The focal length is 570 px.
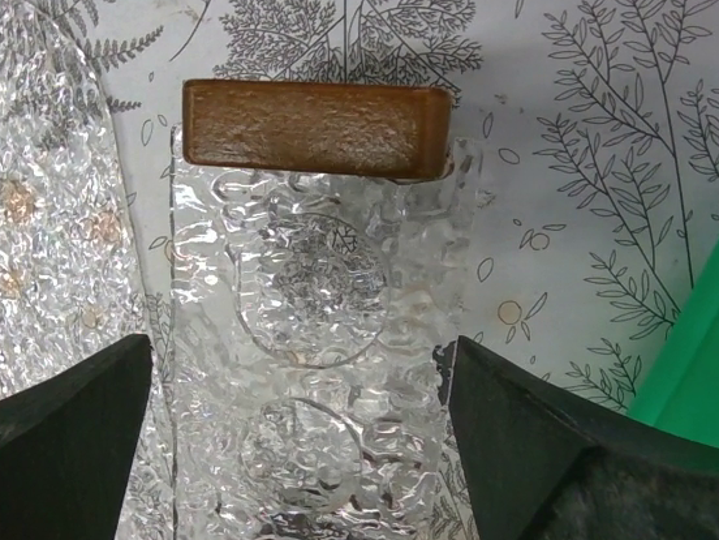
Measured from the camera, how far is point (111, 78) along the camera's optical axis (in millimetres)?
203

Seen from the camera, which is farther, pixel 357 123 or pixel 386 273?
pixel 386 273

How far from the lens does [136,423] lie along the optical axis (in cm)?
13.1

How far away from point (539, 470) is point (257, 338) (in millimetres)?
145

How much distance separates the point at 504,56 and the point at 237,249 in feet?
0.371

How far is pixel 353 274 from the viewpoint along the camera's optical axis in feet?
0.682

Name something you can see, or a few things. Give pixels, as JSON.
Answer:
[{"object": "clear textured tray", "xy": [315, 337]}]

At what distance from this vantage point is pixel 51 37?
0.202 metres

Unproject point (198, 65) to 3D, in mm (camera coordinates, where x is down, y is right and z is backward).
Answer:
(-73, -58, -197)

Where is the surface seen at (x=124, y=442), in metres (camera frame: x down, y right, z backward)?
(0.039, -0.053, -0.122)

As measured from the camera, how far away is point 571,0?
177mm

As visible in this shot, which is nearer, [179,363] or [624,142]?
[624,142]

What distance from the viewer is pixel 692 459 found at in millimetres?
74

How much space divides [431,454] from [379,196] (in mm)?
102

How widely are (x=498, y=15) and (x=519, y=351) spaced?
0.111 metres

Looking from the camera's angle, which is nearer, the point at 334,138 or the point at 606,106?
the point at 334,138

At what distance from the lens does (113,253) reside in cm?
22.0

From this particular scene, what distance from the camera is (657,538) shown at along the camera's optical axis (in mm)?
64
